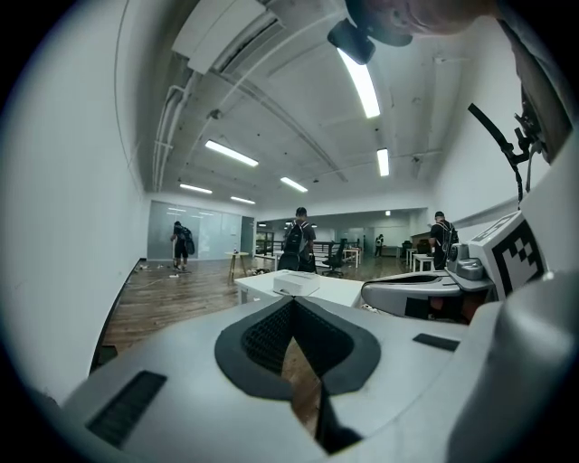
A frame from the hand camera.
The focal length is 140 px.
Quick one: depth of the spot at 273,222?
Roughly 6.69 m.
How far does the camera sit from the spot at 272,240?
6.16 m from the camera.
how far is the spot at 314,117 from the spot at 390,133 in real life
About 1.67 m, straight-line.
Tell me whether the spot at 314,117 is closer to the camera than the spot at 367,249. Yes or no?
yes
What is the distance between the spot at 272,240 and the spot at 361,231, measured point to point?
approx 3.89 m
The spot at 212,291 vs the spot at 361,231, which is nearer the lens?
It looks like the spot at 212,291 is nearer.
